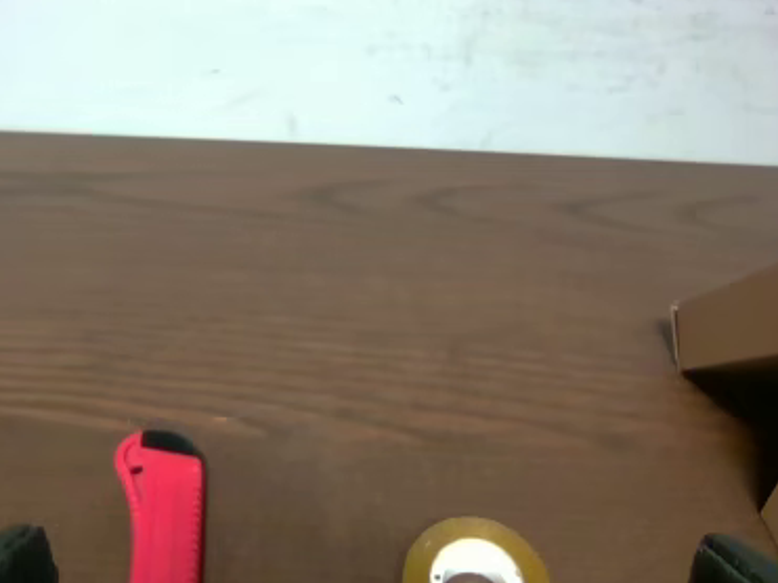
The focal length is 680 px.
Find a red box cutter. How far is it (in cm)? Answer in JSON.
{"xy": [158, 460], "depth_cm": 29.0}
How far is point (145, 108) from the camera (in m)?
0.573
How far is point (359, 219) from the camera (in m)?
0.494
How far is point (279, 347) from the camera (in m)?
0.379
